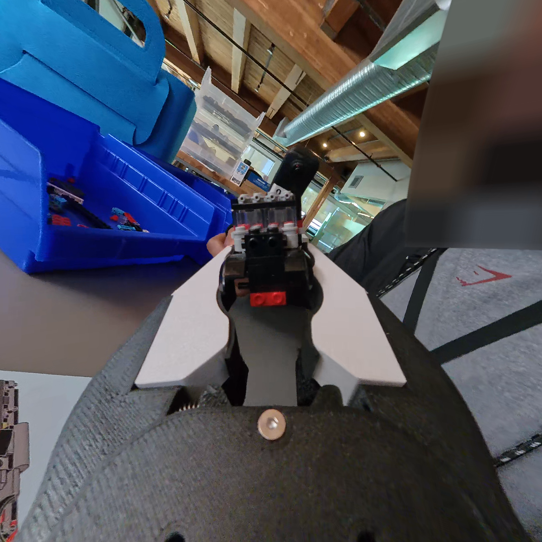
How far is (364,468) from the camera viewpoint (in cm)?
4.4

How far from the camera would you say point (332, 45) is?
3061 millimetres

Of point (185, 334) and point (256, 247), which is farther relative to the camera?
point (256, 247)

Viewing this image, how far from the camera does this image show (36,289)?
0.592 ft

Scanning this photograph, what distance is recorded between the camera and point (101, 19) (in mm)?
394

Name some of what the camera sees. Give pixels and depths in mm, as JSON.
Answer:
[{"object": "lego model", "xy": [265, 249], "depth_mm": 104}]

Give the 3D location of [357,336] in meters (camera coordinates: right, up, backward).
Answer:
(0.028, -0.022, -0.075)

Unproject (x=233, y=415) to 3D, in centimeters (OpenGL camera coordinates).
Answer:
(-0.9, -3.3, -5.2)

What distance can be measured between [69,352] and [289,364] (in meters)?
0.216

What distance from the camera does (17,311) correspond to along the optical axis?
0.158 metres

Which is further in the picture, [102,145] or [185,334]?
[102,145]

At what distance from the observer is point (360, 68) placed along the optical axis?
234.1 centimetres

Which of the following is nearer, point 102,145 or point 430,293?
point 430,293

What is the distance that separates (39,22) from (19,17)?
3.0 centimetres

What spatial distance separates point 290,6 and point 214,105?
2651 millimetres

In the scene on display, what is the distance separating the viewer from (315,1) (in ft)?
9.385

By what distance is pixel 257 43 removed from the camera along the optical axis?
171.43 inches

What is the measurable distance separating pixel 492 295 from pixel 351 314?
262mm
